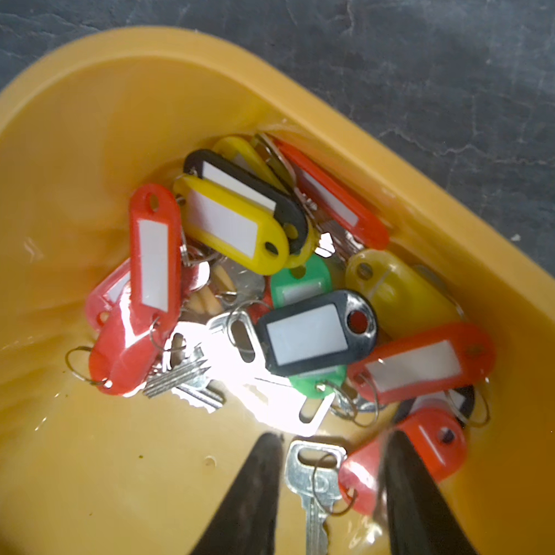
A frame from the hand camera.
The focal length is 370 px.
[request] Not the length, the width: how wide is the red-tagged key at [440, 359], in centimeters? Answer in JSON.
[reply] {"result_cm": 1.9}
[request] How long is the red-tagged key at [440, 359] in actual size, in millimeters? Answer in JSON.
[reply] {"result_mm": 48}
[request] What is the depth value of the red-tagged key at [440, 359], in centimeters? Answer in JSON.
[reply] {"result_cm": 11.8}
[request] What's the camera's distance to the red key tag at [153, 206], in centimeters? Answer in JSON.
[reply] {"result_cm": 12.6}
